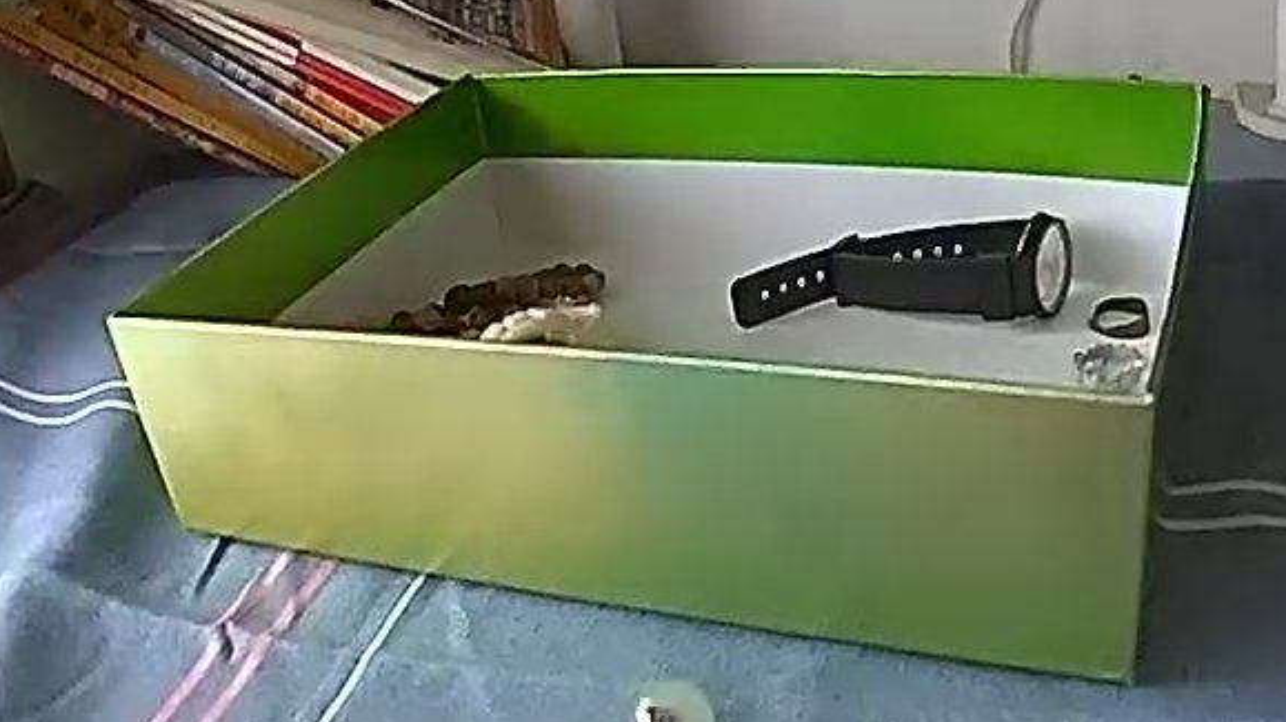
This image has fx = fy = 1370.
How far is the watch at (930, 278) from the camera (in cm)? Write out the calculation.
Physical size: about 11.2 cm
Edge pixels: (732, 303), (1070, 262)
Size in the image = sqrt((1070 - 732)^2 + (303 - 262)^2) = 340 px
Depth = focal length * physical size / size in the image = 1370 * 11.2 / 340 = 45.1 cm
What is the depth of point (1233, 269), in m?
0.437
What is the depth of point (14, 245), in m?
0.629
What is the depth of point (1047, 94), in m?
0.423
